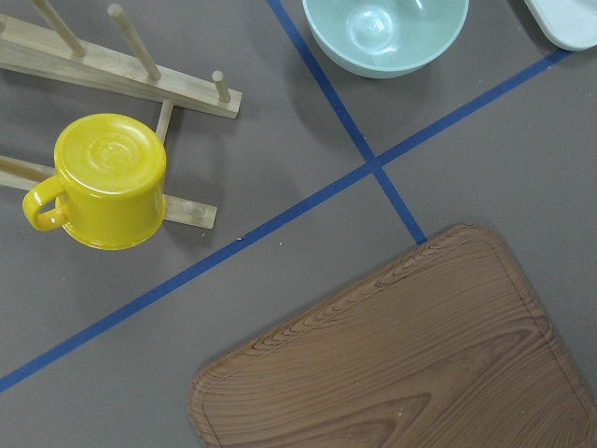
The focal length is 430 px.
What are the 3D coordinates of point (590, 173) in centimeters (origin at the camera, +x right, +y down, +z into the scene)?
(26.3, -4.8, 39.0)

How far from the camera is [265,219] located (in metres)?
0.373

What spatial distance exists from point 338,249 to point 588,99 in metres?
0.271

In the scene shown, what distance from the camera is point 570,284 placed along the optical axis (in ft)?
1.242

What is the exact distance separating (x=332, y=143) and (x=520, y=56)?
19.4 cm

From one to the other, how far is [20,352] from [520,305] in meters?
0.415

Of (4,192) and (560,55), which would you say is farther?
(560,55)

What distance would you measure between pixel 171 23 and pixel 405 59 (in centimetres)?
20.8

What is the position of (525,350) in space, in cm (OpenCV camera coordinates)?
(18.8, 10.3, 35.8)

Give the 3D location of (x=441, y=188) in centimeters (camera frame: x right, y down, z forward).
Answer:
(12.6, -3.3, 38.3)

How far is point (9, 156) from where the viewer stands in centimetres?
36.6

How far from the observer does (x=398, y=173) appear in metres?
0.382

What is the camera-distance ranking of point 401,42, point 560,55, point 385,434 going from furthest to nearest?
point 560,55, point 401,42, point 385,434

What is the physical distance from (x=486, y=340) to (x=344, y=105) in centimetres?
23.4

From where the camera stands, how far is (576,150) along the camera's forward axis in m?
0.391

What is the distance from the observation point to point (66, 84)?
1.236 feet

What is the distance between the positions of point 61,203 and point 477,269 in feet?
1.051

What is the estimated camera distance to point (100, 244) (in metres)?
0.303

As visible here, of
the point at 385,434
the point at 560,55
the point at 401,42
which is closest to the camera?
the point at 385,434

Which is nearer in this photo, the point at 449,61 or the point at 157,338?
the point at 157,338

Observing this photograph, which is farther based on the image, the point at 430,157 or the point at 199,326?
the point at 430,157

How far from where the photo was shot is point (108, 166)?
26.5 cm

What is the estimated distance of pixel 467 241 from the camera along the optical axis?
36.6 cm
